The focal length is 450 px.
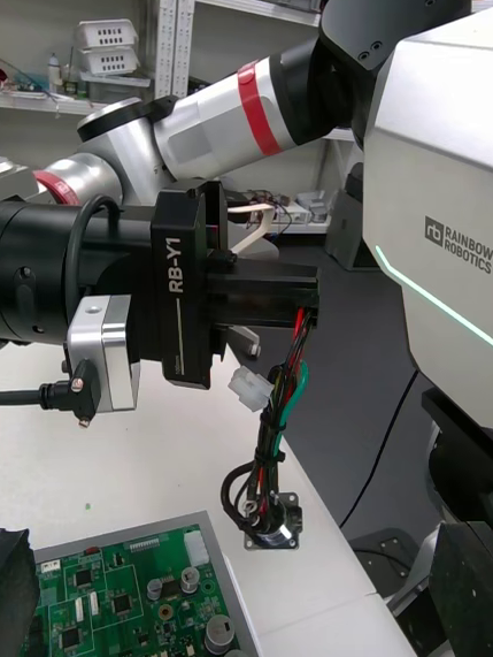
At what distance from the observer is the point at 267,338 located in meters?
2.503

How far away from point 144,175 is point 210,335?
0.284 meters

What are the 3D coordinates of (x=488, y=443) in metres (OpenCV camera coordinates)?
(0.230, 0.109, 0.422)

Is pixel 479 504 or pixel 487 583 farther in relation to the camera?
pixel 479 504

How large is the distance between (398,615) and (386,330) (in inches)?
82.77

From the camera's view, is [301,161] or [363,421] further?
[301,161]

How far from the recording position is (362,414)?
6.794 ft

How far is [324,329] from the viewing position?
8.766 ft

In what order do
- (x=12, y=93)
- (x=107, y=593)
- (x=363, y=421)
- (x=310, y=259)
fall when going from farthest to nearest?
(x=310, y=259), (x=12, y=93), (x=363, y=421), (x=107, y=593)

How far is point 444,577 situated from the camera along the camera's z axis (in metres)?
0.099

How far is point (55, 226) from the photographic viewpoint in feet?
0.752

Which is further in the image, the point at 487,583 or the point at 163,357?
the point at 163,357

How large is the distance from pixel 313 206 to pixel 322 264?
547mm

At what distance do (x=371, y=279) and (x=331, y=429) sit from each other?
1.753 metres

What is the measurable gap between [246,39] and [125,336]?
3135mm

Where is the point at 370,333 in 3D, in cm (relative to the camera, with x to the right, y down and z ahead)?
(74.8, 2.8, 272.1)

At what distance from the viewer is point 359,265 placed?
3474 millimetres

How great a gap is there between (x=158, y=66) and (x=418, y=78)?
98.97 inches

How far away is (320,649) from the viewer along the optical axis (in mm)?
439

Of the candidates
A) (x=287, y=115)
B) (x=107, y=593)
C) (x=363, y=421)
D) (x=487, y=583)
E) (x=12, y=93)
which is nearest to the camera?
(x=487, y=583)

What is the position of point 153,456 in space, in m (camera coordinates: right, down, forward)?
(-0.129, 0.177, 0.622)

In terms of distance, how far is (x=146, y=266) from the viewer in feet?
0.741

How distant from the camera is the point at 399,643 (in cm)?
45.3
